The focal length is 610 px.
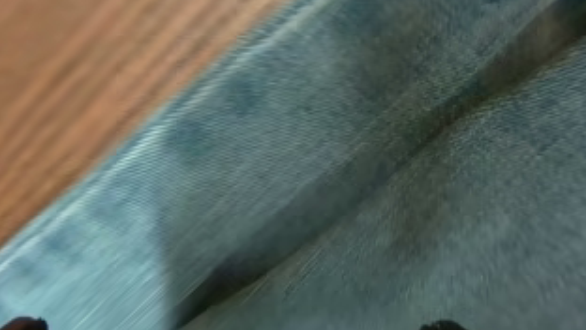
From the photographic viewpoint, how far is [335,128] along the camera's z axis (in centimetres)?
12.8

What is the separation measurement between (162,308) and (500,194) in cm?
8.1

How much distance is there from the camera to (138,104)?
13.5cm

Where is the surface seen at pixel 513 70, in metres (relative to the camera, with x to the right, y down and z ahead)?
(0.041, -0.018, 0.119)

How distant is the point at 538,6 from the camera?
115mm

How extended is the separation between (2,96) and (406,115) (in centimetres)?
9.5

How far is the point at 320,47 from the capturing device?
124mm

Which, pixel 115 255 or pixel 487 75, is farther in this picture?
pixel 115 255

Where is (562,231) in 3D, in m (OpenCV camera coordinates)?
(0.052, 0.013, 0.124)

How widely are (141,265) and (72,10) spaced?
0.203 feet

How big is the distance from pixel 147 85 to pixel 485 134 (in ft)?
0.235

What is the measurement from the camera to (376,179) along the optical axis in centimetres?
12.9

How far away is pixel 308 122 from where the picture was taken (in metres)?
0.128

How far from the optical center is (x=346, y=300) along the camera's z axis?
137mm

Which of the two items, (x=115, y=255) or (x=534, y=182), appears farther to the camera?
(x=115, y=255)

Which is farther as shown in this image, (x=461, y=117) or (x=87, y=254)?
(x=87, y=254)

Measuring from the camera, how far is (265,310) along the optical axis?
0.141m

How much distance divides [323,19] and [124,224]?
0.066 meters

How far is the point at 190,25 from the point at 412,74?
1.86 inches

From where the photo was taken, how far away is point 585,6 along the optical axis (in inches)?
4.47

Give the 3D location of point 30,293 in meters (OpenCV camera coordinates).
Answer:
(-0.068, 0.033, 0.153)
